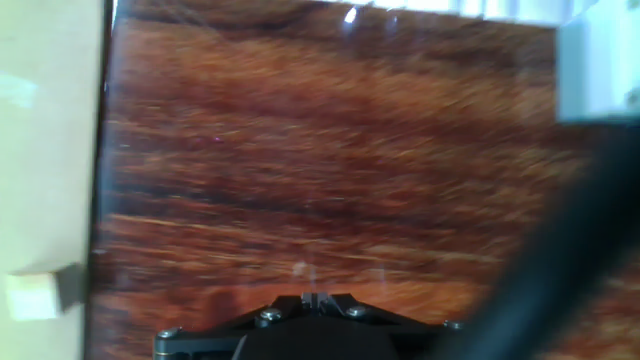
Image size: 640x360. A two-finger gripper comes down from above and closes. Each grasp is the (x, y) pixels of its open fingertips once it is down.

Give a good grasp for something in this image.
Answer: [[1, 256], [105, 314]]

